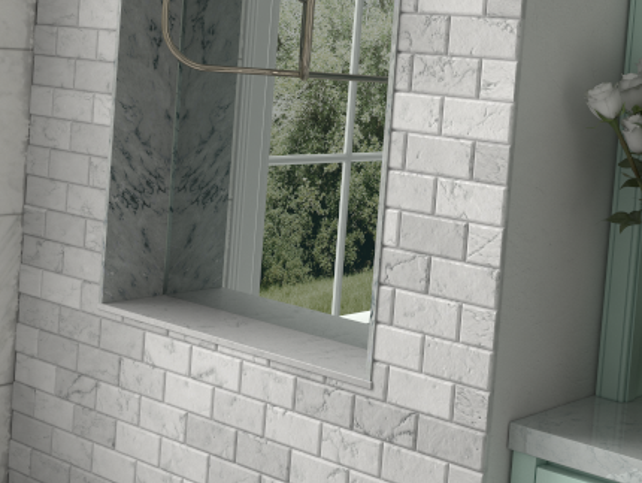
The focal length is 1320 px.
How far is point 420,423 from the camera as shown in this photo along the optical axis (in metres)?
2.29

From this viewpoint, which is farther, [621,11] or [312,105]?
[312,105]

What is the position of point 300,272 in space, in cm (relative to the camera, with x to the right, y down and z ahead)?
(-4, 6, 267)

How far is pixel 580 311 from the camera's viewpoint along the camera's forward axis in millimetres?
2412

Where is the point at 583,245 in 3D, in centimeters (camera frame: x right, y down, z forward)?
(46, 0, 239)

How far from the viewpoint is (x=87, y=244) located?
110 inches

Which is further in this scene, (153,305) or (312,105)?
(153,305)

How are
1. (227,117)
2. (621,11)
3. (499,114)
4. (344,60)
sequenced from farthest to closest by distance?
(227,117)
(344,60)
(621,11)
(499,114)

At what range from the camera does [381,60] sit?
2507 mm

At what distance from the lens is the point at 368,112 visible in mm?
2536

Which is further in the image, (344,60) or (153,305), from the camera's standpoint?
(153,305)

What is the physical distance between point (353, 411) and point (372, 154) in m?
0.49

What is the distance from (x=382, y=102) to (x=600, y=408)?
0.67m

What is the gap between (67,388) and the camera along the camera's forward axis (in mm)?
2861

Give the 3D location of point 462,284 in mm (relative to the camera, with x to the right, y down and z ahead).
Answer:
(229, 69, 2219)

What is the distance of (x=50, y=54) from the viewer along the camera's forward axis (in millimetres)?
2831

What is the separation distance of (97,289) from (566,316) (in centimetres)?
98

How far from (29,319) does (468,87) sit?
48.7 inches

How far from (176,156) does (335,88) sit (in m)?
0.46

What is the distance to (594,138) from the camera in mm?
2363

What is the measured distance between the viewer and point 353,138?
2.56 metres

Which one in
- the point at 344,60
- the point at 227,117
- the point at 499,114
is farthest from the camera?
the point at 227,117

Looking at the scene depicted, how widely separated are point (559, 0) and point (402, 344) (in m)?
0.63
